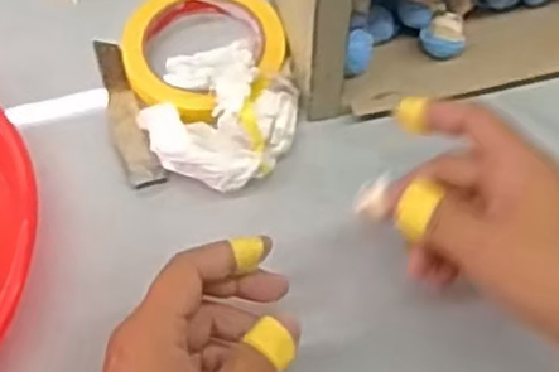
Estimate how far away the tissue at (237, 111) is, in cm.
55.8
